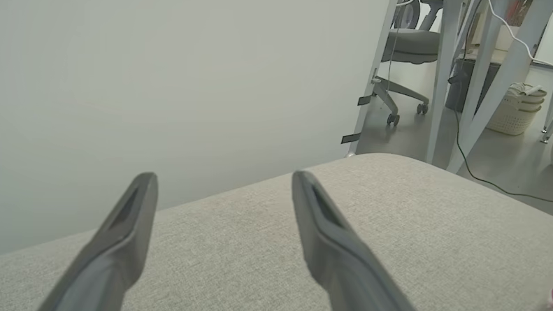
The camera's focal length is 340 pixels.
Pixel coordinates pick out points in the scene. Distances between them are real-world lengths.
**What's the as-the-crow-flies distance from the point at <316, 74> to the point at <136, 82>?**
36.4 centimeters

**Compute the depth of the point at <532, 248> in camera coordinates.**
40.1 centimeters

**Check whether the distance from the camera to the point at <274, 272> exceeds 50 centimeters.**
No

**Which of the two, the point at <136, 82> or the point at <523, 53>, is further from the camera?**
The point at <523, 53>

**Tell me how far into the scene the point at <426, 275> sits, measured from the camera.**
32.2 centimeters

